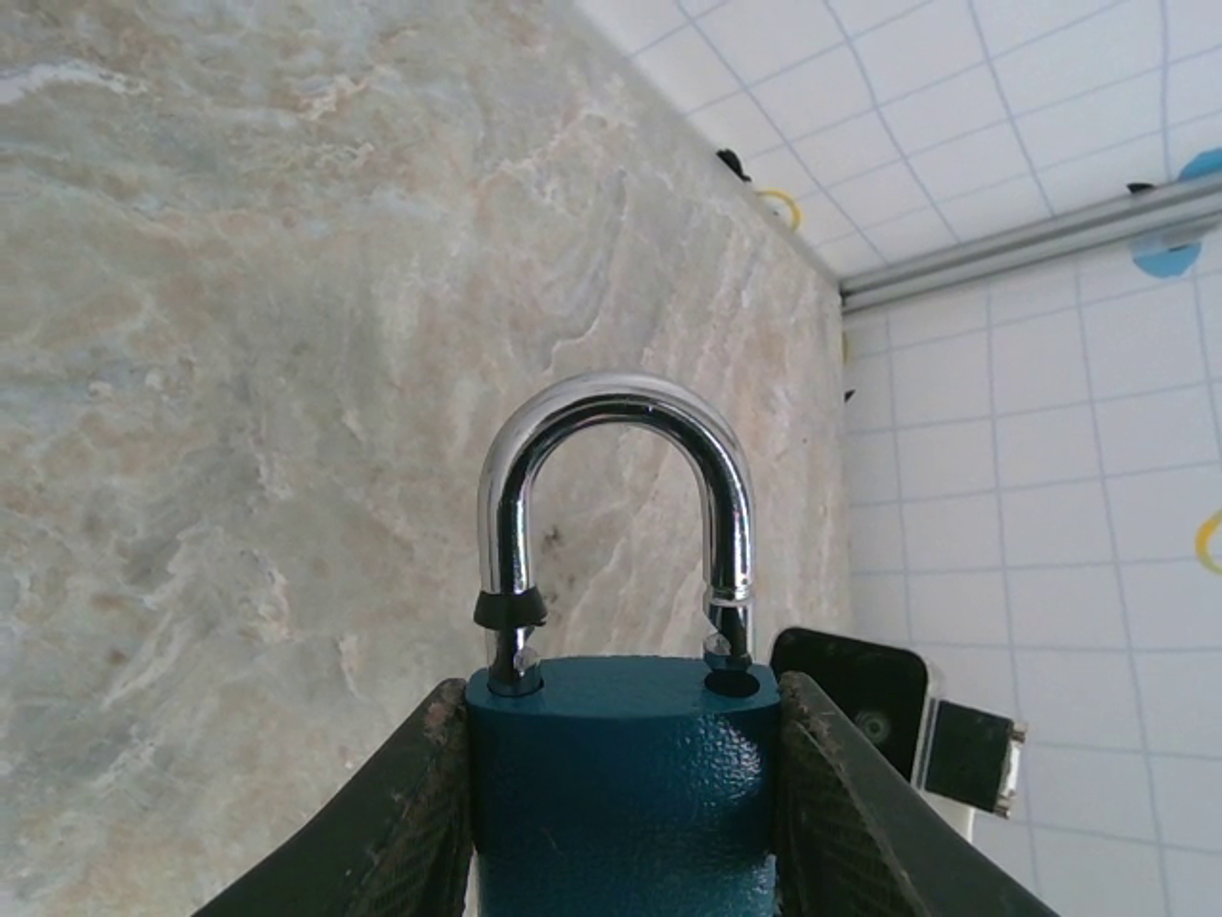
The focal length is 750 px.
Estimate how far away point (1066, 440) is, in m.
0.659
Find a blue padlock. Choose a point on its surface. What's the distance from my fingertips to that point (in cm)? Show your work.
Where the fingertips would meet: at (619, 720), depth ~ 9.6 cm
Blue padlock: at (621, 768), depth ~ 8.2 cm
Ahead = object depth - fingertip depth = 8.2 - 9.6 = -1.4 cm
Right of the fingertips ~ 0.0 cm
Down from the fingertips ~ 0.1 cm
Straight-line distance = sqrt(ahead**2 + right**2 + down**2) = sqrt((-1.4)**2 + 0.0**2 + 0.1**2) = 1.4 cm
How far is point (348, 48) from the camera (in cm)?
32.5
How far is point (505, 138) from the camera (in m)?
0.395
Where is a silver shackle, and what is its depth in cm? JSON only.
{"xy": [592, 400], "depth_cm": 8.3}
